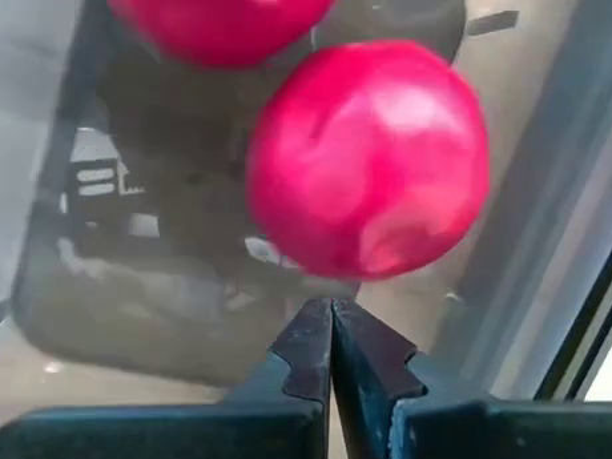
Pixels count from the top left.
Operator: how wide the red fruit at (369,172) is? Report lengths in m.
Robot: That'd be about 0.062 m.
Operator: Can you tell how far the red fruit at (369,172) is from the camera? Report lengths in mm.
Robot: 102 mm.
